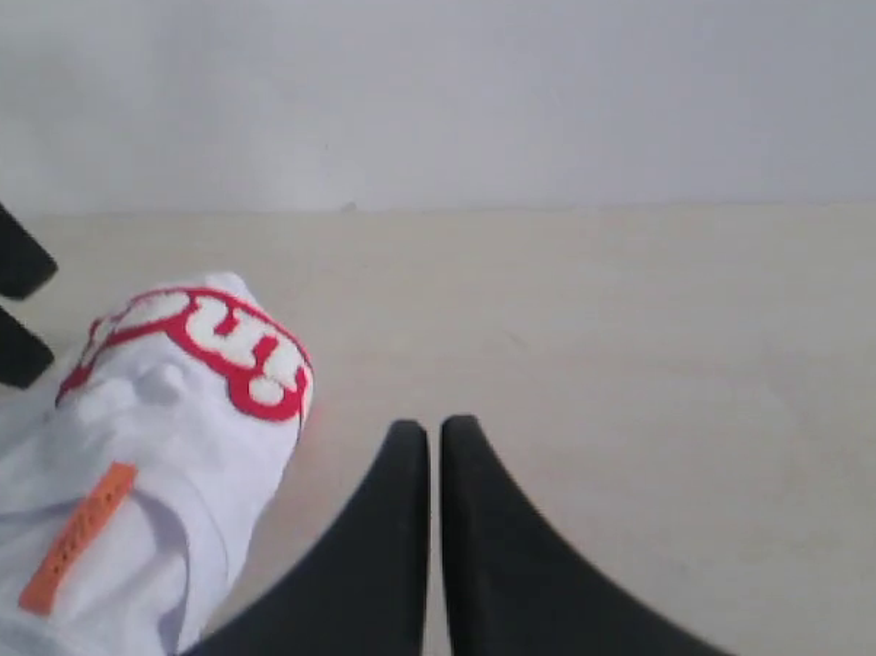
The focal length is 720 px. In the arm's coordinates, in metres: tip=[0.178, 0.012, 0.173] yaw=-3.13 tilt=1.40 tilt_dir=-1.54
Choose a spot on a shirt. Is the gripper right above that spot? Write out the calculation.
Shirt: pixel (160, 440)
Where the gripper would land: below the image
Offset right in the image ≈ -0.136 m
Offset up in the image ≈ 0.165 m
Image right, in the arm's axes = (cos(yaw), sin(yaw)) = (cos(-3.13), sin(-3.13)) = (-1.000, -0.012)
Image up, in the arm's axes = (-sin(yaw), cos(yaw)) = (0.012, -1.000)
Move = offset right · image right + offset up · image up = -0.136 · (-1.000, -0.012) + 0.165 · (0.012, -1.000) = (0.138, -0.163) m
Goal = tip + move = (0.178, 0.012) + (0.138, -0.163) = (0.316, -0.151) m
Length of the move = √(0.138² + (-0.163)²) = 0.214 m
Lined up (within 0.02 m)? 0.214 ≥ 0.02, so no
